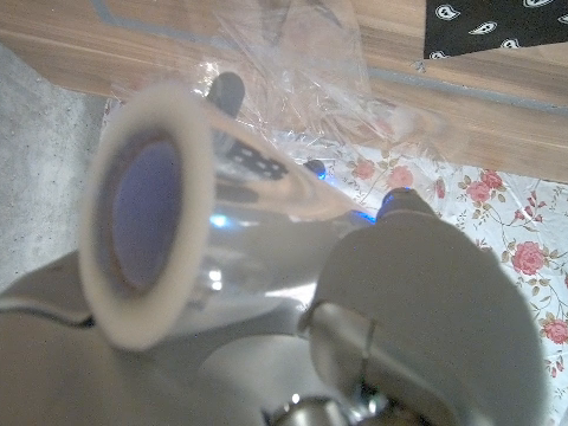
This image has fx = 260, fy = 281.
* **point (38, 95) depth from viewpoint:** 491 millimeters
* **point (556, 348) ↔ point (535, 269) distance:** 190 millimeters
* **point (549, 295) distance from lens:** 732 millimeters
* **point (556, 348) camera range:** 724 millimeters
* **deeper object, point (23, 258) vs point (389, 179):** Point (389, 179)
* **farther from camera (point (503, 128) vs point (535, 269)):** Point (535, 269)
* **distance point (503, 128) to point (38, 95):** 888 millimeters
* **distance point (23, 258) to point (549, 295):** 1241 millimeters
